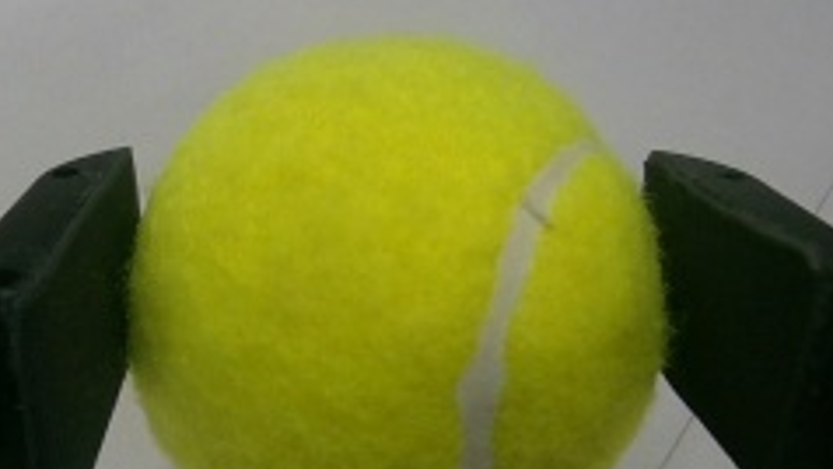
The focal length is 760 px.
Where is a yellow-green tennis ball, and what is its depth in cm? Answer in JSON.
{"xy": [397, 295], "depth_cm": 8.0}
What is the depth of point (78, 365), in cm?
8.8
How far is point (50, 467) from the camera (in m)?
0.08
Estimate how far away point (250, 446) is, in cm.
8.8
